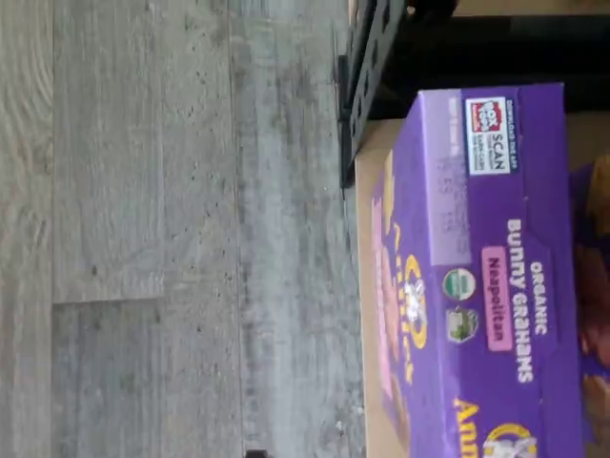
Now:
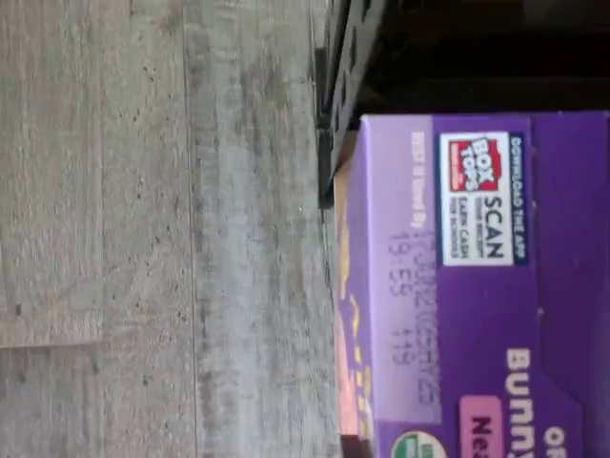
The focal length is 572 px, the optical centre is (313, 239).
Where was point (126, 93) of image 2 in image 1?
[182, 93]
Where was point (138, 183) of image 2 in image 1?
[192, 167]
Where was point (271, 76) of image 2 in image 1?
[301, 79]
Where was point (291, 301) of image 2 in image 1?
[317, 264]
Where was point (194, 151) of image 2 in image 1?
[238, 141]
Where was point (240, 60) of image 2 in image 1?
[276, 66]
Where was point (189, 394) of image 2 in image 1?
[234, 340]
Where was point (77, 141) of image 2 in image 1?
[142, 133]
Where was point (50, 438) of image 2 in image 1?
[120, 375]
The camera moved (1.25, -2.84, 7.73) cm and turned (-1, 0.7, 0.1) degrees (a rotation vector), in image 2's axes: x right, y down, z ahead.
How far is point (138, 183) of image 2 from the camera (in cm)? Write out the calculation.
Match in image 1: (192, 167)
Lens distortion: small
With the camera's turn undone = (192, 167) rotated by (1, -0.7, -0.1) degrees = (184, 157)
Shift in x = 184 − 138 = 46 px
Pixels from centre = 184 − 313 = -129 px
Depth = (focal length × move right − pixels from centre × move ahead) / shift = (572 × 1.25 − (-129) × 7.73) / 46 = (715 − (-997.17)) / 46 = 1712.17 / 46 = 37.2 cm
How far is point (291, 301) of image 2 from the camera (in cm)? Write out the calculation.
Match in image 1: (317, 264)
Lens distortion: small
With the camera's turn undone = (317, 264) rotated by (1, -0.7, -0.1) degrees = (310, 254)
Shift in y = 254 − 301 = -47 px
Pixels from centre = 254 − 239 = 15 px
Depth = (focal length × move down − pixels from centre × move ahead) / shift = (572 × (-2.84) − 15 × 7.73) / (-47) = (-1624.48 − 115.95) / (-47) = -1740.43 / (-47) = 37.0 cm
